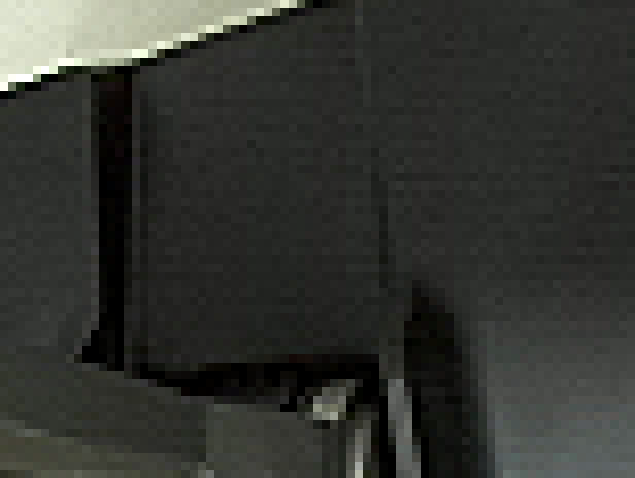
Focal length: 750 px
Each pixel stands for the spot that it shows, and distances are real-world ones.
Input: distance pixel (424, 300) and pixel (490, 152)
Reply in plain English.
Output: The segment joining pixel (424, 300) and pixel (490, 152) has a length of 82 mm.
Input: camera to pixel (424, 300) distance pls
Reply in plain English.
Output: Pixel (424, 300) is at a depth of 392 mm.
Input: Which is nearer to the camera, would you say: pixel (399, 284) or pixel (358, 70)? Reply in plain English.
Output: In this photo, of pixel (399, 284) and pixel (358, 70), the one closer to the camera is pixel (399, 284).
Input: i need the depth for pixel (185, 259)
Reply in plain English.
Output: The camera is separated from pixel (185, 259) by 497 mm.
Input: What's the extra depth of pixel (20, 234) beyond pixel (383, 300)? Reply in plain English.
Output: The difference in camera distance, pixel (20, 234) minus pixel (383, 300), is 77 mm.
